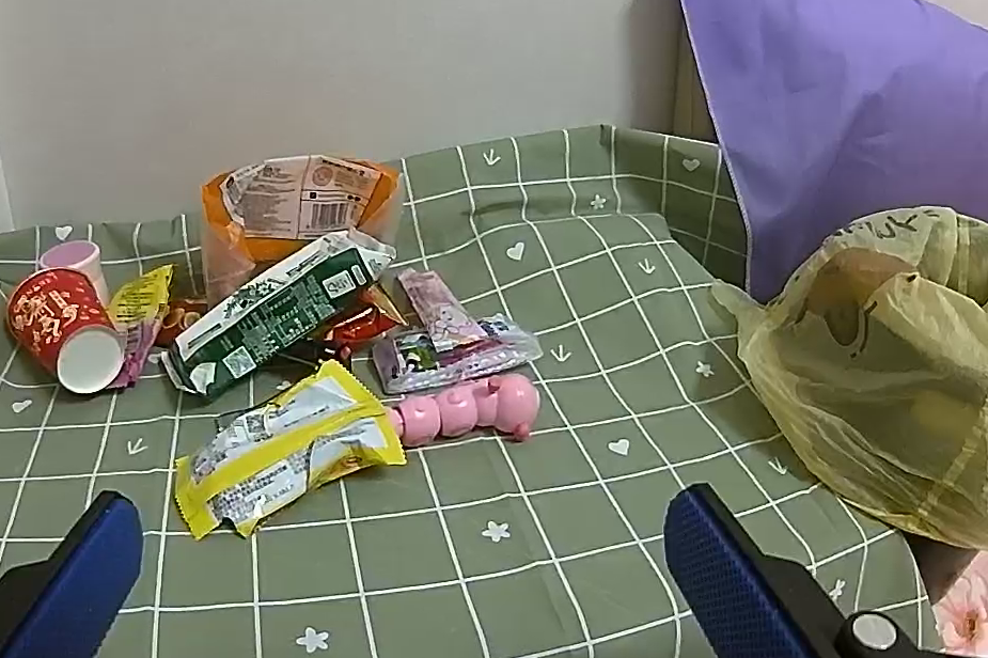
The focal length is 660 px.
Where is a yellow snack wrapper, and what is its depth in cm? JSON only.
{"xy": [327, 426], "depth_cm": 34.1}
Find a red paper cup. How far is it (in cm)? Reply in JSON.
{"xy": [53, 315], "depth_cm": 38.4}
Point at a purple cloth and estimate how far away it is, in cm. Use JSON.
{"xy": [855, 98], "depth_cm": 44.3}
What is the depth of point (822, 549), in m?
0.293
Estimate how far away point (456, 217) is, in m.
0.520
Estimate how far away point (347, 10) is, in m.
0.476
